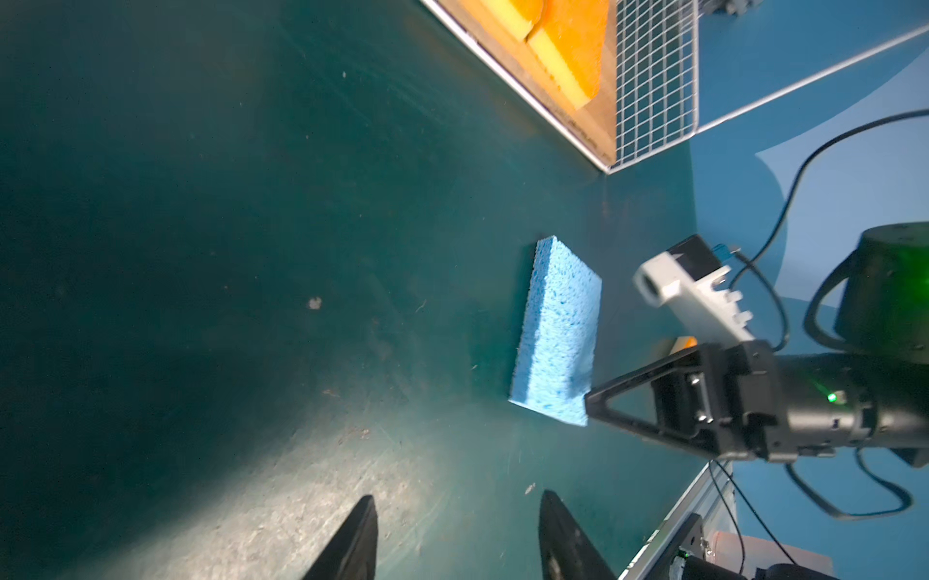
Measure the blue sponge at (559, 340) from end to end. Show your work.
Actual size ≈ 11.7 cm
Edge pixels: (547, 415), (574, 255)
Apparent size = sqrt((574 - 547)^2 + (415 - 255)^2) = 162 px
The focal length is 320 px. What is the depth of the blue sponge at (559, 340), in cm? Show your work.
Distance = focal length * actual size / apparent size = 320 * 11.7 / 162 = 23.1 cm
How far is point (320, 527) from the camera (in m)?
0.143
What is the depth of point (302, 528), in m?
0.139
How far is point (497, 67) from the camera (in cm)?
22.6
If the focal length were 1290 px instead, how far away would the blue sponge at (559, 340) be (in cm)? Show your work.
Distance = focal length * actual size / apparent size = 1290 * 11.7 / 162 = 93.2 cm
